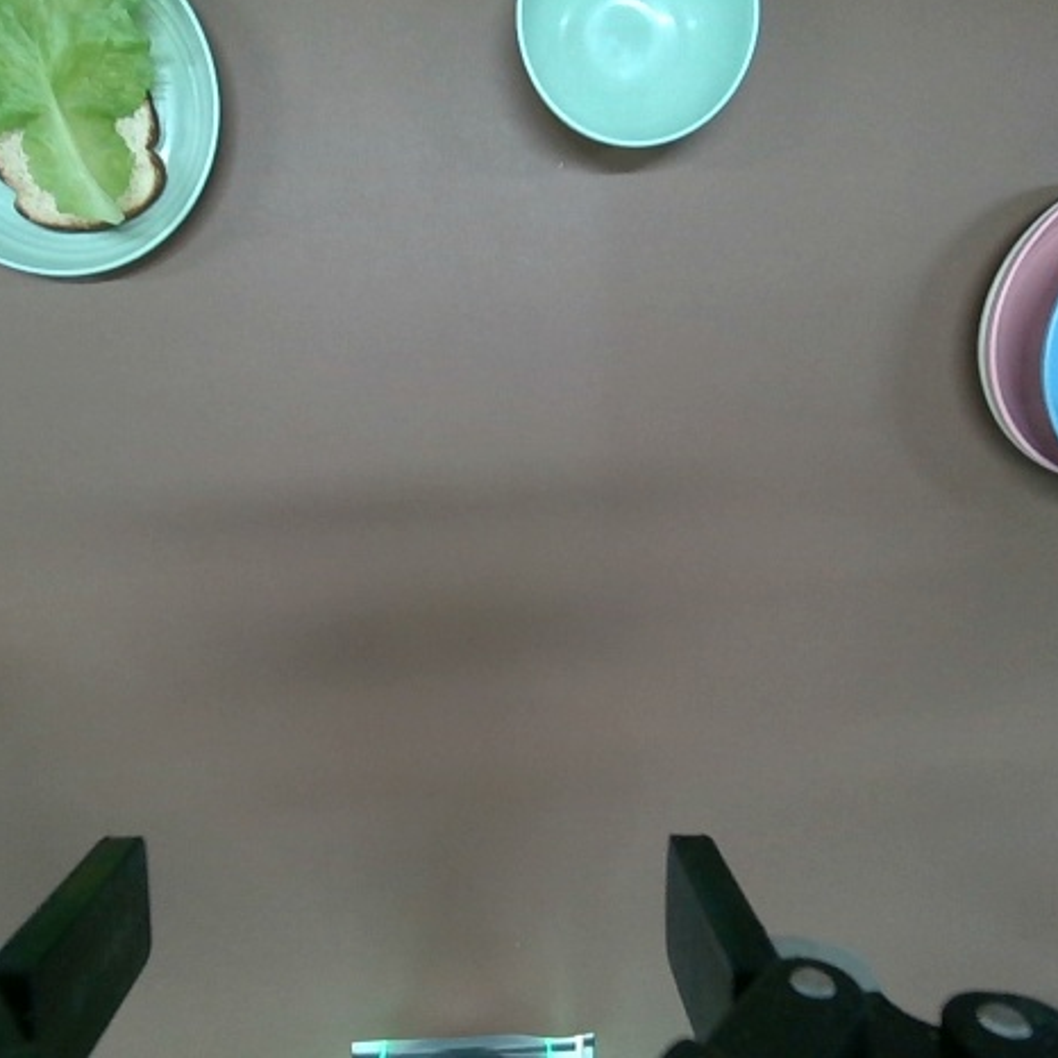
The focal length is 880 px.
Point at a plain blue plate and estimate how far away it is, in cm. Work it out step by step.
Pixel: (636, 53)
Edge pixels: (523, 57), (750, 57)
Span in the image = 750 − 523 = 227 px
Real span ≈ 12.6 cm
Depth = focal length × real span ÷ span in the image = 880 × 12.6 ÷ 227 = 48.8 cm
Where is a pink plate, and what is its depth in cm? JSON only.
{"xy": [1031, 275], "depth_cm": 55.4}
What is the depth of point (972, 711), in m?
0.642
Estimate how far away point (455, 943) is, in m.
0.675
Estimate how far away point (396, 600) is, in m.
0.608
